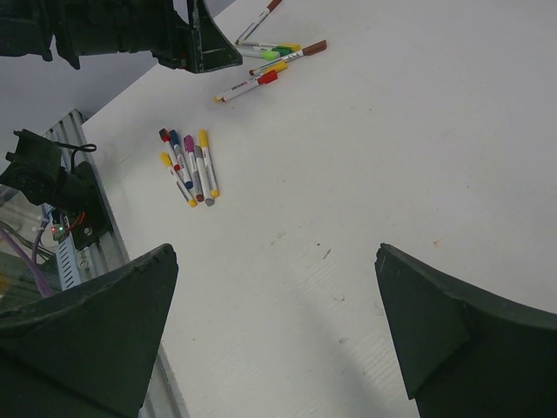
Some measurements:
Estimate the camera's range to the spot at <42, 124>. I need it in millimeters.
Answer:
About 781 mm.
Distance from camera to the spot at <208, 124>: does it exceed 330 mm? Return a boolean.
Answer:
True
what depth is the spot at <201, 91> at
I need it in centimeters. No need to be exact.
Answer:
About 63 cm.
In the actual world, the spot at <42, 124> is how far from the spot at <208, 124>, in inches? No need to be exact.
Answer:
About 19 in.
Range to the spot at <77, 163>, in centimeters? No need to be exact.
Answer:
About 67 cm.
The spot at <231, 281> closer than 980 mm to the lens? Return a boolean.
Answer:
True
